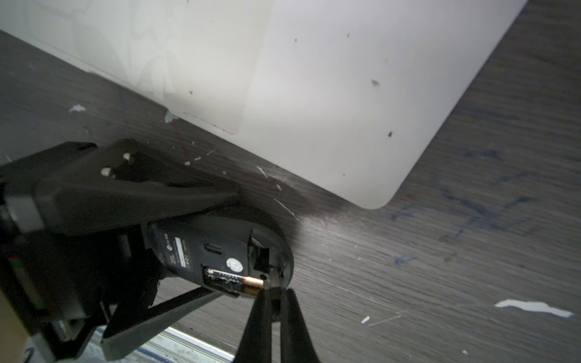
shallower of the surface at (241, 313) and the surface at (115, 22) ... the surface at (115, 22)
far object the surface at (472, 94) vs the surface at (480, 234) ... the surface at (480, 234)
distance from camera to the surface at (317, 297) ... 15.0 centimeters
the surface at (400, 76) distance from lens ... 8.7 centimeters
distance camera to the surface at (244, 272) ... 11.5 centimeters
Euclidean the surface at (472, 94)–the surface at (480, 234) ... 6.8 centimeters
